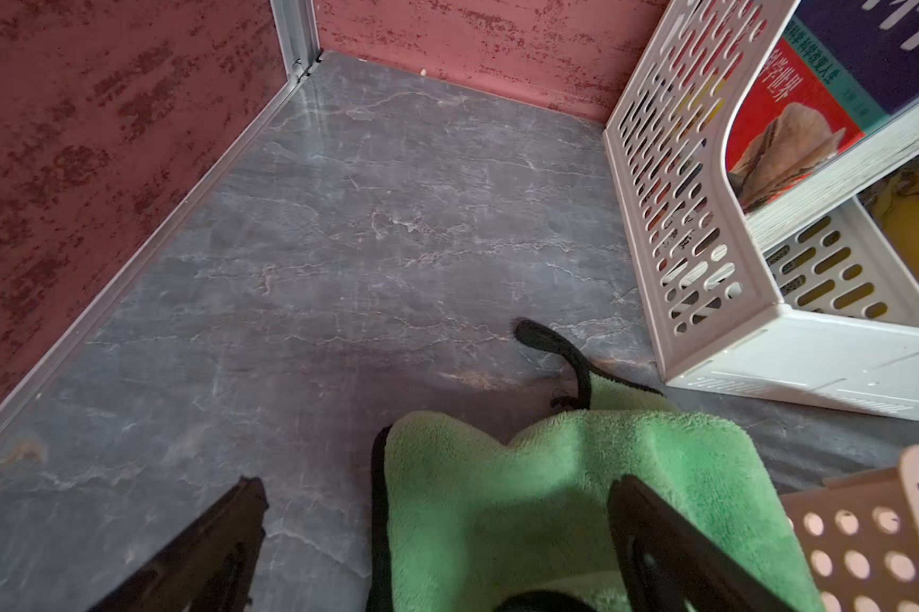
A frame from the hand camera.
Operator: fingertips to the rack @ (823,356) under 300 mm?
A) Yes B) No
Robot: A
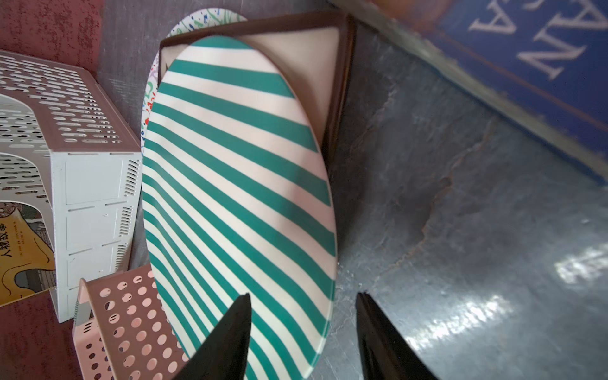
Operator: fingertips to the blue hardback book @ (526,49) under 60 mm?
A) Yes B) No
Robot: B
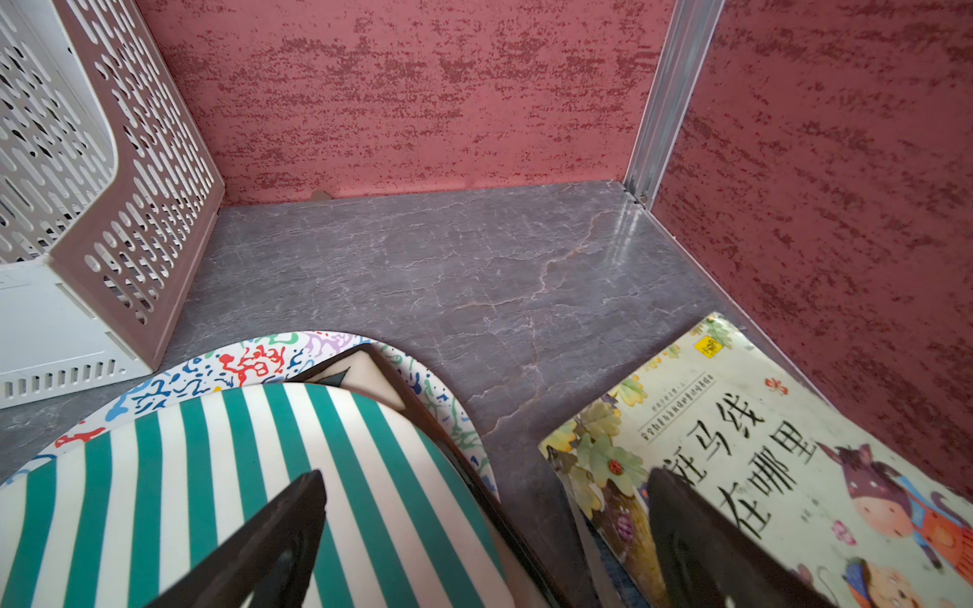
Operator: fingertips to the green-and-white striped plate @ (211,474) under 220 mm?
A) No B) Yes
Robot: B
